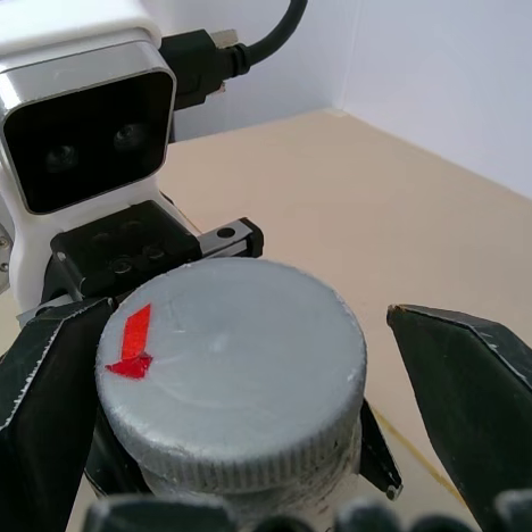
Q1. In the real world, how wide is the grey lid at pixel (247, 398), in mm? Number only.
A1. 46

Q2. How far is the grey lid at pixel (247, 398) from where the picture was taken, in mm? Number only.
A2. 72

